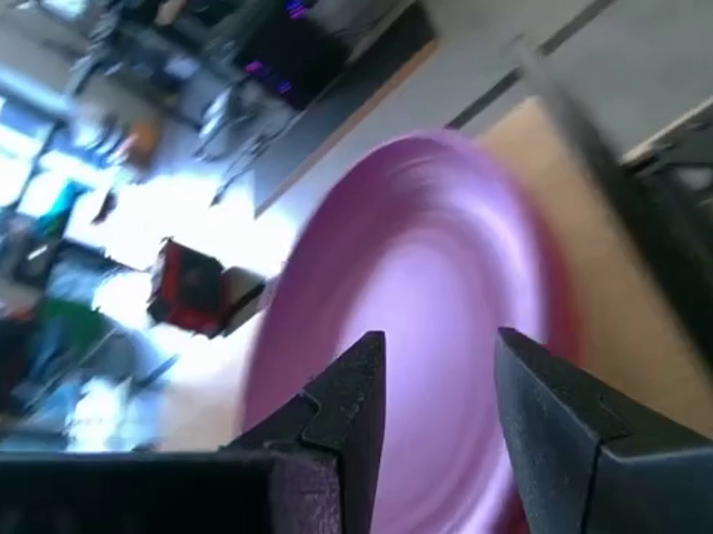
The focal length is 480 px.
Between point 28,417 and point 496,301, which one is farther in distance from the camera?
point 28,417

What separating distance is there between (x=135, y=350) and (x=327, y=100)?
221.5cm

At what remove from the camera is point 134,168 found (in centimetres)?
456.8

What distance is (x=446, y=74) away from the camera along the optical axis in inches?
81.76

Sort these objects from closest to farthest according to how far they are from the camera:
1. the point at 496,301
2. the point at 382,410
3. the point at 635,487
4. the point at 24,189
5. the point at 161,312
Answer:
the point at 635,487 → the point at 382,410 → the point at 496,301 → the point at 161,312 → the point at 24,189

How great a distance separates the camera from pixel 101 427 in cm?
332.2

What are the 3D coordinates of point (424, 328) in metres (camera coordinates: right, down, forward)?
(0.029, 0.026, 0.199)

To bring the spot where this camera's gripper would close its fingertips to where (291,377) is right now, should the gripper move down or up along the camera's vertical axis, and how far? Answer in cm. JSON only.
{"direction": "down", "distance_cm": 4.1}

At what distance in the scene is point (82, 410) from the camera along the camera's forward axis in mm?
3492

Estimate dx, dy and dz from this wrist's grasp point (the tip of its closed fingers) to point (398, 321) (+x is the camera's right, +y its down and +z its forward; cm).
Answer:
(0.0, 0.6, 10.8)

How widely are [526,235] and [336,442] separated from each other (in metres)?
0.10

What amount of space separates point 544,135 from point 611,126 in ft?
4.49

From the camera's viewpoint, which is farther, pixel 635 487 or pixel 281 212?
pixel 281 212

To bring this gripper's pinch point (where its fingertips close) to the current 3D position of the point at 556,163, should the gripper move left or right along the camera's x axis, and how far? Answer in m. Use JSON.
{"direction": "right", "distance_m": 0.076}

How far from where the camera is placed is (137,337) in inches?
141.52

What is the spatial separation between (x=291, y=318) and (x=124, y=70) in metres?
3.97

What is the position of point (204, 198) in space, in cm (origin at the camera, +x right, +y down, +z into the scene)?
(-110.2, -50.4, 360.9)

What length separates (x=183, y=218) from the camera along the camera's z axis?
12.316 feet

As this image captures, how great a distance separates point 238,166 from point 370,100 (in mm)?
1309

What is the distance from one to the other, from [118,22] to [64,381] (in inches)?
96.28

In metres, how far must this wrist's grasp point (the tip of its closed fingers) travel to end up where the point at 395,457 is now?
0.10

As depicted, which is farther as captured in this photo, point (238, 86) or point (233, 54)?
point (238, 86)

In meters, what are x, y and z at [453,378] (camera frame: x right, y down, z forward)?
(0.036, 0.042, 0.177)

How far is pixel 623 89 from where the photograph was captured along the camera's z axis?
1.39m

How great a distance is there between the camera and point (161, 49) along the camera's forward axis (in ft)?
11.10

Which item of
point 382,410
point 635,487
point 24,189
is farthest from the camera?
point 24,189

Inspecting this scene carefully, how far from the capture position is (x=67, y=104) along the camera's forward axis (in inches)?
150.66
